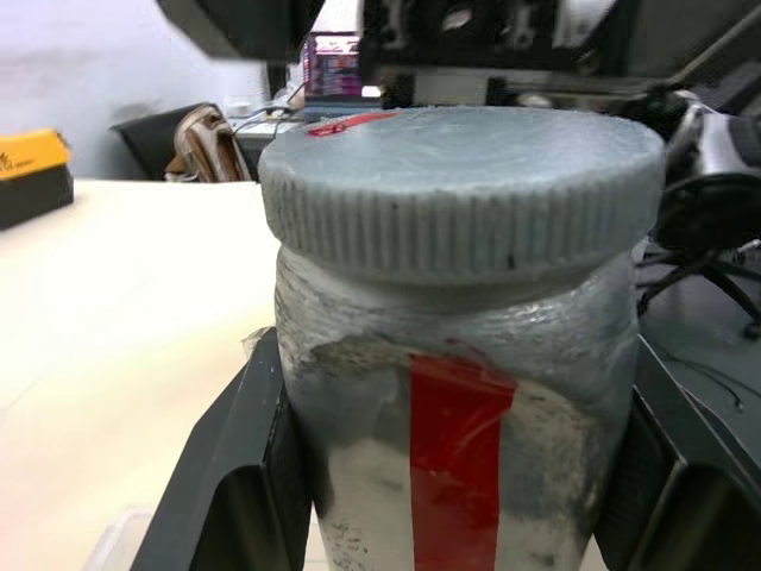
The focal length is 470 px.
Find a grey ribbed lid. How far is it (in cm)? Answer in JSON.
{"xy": [555, 211], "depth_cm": 5.1}
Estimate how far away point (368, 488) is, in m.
0.06
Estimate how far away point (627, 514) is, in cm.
6.3
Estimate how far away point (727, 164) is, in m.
0.25
